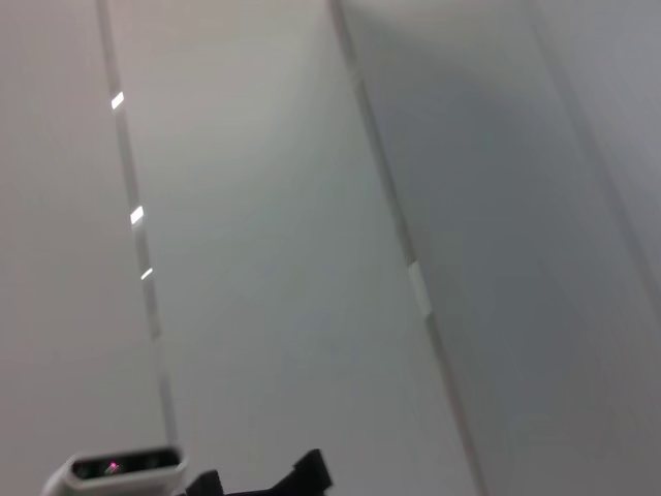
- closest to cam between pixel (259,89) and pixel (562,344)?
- Pixel (562,344) is the nearer one.
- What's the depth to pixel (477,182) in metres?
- The depth is 0.723m.
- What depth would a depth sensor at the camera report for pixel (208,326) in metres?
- Roughly 0.756m from the viewpoint.
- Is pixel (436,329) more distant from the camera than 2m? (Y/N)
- N
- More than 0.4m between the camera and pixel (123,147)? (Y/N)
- Y
